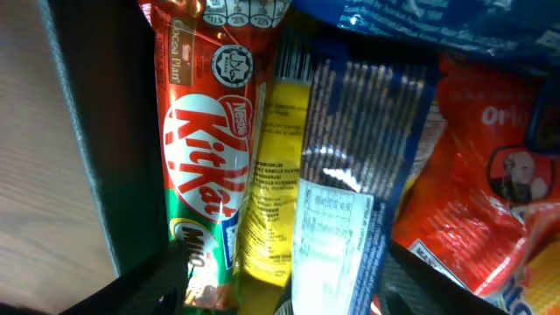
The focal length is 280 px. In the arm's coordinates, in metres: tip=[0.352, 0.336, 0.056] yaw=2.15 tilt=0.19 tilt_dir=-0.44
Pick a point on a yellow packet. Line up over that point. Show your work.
Yellow packet: pixel (273, 197)
Spot straight below the gripper: (281, 238)
Offset right in the image ≈ -0.003 m
Offset up in the image ≈ 0.017 m
Image right, in the arm's axes = (cos(yaw), sin(yaw)) = (cos(2.15), sin(2.15)) = (-0.547, 0.837)
Image up, in the arm's axes = (-sin(yaw), cos(yaw)) = (-0.837, -0.547)
Move = offset right × image right + offset up × image up = -0.003 × (-0.547, 0.837) + 0.017 × (-0.837, -0.547) = (-0.013, -0.012) m
New position = tip + move = (0.352, 0.336) + (-0.013, -0.012) = (0.339, 0.324) m
Distance to move = √((-0.013)² + (-0.012)²) = 0.018 m
Lined up before moving (within 0.02 m)? 0.018 < 0.02, so yes
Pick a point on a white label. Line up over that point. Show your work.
White label: pixel (344, 222)
Spot straight below the gripper: (281, 238)
Offset right in the image ≈ 0.020 m
Offset up in the image ≈ 0.021 m
Image right, in the arm's axes = (cos(yaw), sin(yaw)) = (cos(2.15), sin(2.15)) = (-0.547, 0.837)
Image up, in the arm's axes = (-sin(yaw), cos(yaw)) = (-0.837, -0.547)
Move = offset right × image right + offset up × image up = 0.020 × (-0.547, 0.837) + 0.021 × (-0.837, -0.547) = (-0.029, 0.005) m
New position = tip + move = (0.352, 0.336) + (-0.029, 0.005) = (0.323, 0.341) m
Distance to move = √((-0.029)² + 0.005²) = 0.029 m
Lined up before moving (within 0.02 m)? 0.029 ≥ 0.02, so no
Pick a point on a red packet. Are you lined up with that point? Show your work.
Red packet: pixel (473, 218)
Spot straight below the gripper: (281, 238)
Offset right in the image ≈ 0.065 m
Offset up in the image ≈ 0.013 m
Image right, in the arm's axes = (cos(yaw), sin(yaw)) = (cos(2.15), sin(2.15)) = (-0.547, 0.837)
Image up, in the arm's axes = (-sin(yaw), cos(yaw)) = (-0.837, -0.547)
Move = offset right × image right + offset up × image up = 0.065 × (-0.547, 0.837) + 0.013 × (-0.837, -0.547) = (-0.046, 0.047) m
New position = tip + move = (0.352, 0.336) + (-0.046, 0.047) = (0.306, 0.383) m
Distance to move = √((-0.046)² + 0.047²) = 0.066 m
Lined up (within 0.02 m)? 0.066 ≥ 0.02, so no
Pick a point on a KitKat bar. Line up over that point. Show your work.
KitKat bar: pixel (206, 162)
Spot straight below the gripper: (281, 238)
Offset right in the image ≈ -0.019 m
Offset up in the image ≈ 0.037 m
Image right, in the arm's axes = (cos(yaw), sin(yaw)) = (cos(2.15), sin(2.15)) = (-0.547, 0.837)
Image up, in the arm's axes = (-sin(yaw), cos(yaw)) = (-0.837, -0.547)
Move = offset right × image right + offset up × image up = -0.019 × (-0.547, 0.837) + 0.037 × (-0.837, -0.547) = (-0.021, -0.036) m
New position = tip + move = (0.352, 0.336) + (-0.021, -0.036) = (0.331, 0.300) m
Distance to move = √((-0.021)² + (-0.036)²) = 0.042 m
Lined up before moving (within 0.02 m)? 0.042 ≥ 0.02, so no
